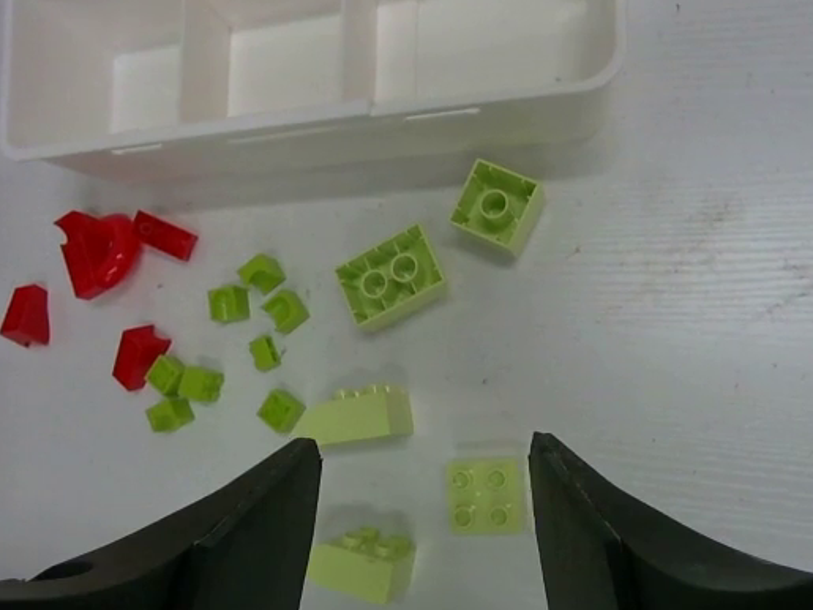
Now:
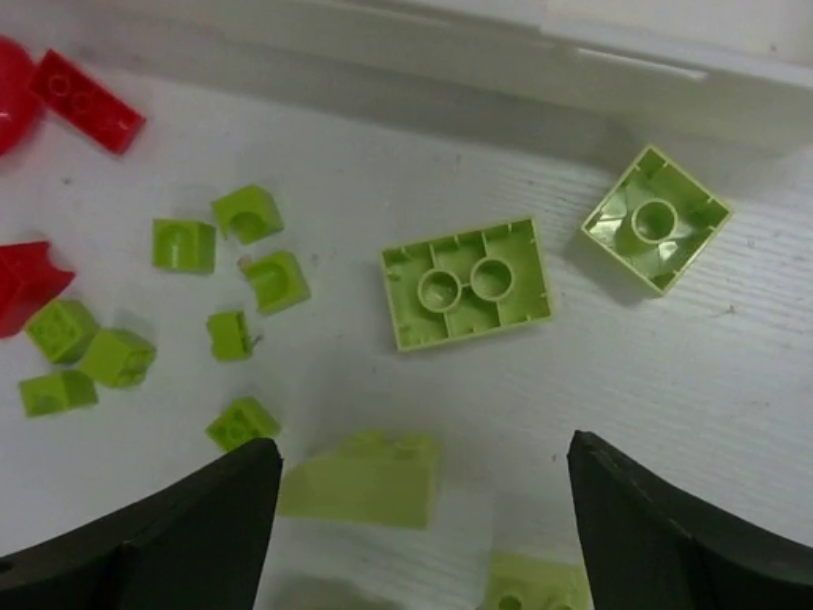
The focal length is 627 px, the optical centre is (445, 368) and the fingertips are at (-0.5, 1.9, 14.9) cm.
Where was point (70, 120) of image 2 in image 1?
[157, 248]
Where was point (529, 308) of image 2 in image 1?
[428, 279]
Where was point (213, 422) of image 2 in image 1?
[261, 408]
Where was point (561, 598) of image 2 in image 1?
[494, 466]
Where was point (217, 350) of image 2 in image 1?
[257, 363]
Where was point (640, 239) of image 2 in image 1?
[490, 219]
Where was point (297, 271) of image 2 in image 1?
[297, 301]
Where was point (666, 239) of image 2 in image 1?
[502, 212]
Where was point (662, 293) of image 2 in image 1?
[518, 251]
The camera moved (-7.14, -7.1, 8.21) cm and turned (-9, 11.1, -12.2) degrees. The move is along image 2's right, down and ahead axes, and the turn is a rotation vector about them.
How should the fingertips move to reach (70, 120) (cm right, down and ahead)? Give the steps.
In image 1: (157, 248)
Lens distortion: small
Without the rotation = (157, 248) rotated by (9, -11.1, 12.2) degrees = (23, 37)
Disparity in y = 37 - 120 = -83 px
Pixels from centre = 37 - 368 = -331 px
Depth = (focal length × move down - pixels from centre × move ahead) / disparity = (627 × (-7.1) - (-331) × 8.21) / (-83) = (-4451.7 - (-2717.51)) / (-83) = -1734.19 / (-83) = 20.9 cm
Right of the camera ≈ -12.7 cm
Down from the camera ≈ -8.3 cm
Offset = (right, down, depth) - fingertips = (-12.7, -8.3, 20.9) - (-0.5, 1.9, 14.9) = (-12.2, -10.2, 6.0) cm
Would closing now pinch that exact spot? no
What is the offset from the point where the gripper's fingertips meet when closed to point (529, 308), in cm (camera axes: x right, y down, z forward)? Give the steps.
In image 1: (428, 279)
Lens distortion: small
Without the rotation = (428, 279) rotated by (9, -11.1, 12.2) degrees = (334, 158)
Disparity in x = 334 - 529 = -195 px
Pixels from centre = 334 - 445 = -111 px
Depth = (focal length × move right - pixels from centre × move ahead) / disparity = (627 × (-7.14) - (-111) × 8.21) / (-195) = (-4476.78 - (-911.31)) / (-195) = -3565.47 / (-195) = 18.3 cm
Right of the camera = (x - centre x) × depth / focal length = (529 - 445) × 18.3 / 627 = 2.5 cm
Down from the camera = (y - centre y) × depth / focal length = (308 - 368) × 18.3 / 627 = -1.8 cm
Offset = (right, down, depth) - fingertips = (2.5, -1.8, 18.3) - (-0.5, 1.9, 14.9) = (3.0, -3.7, 3.4) cm
Would closing now pinch that exact spot? no
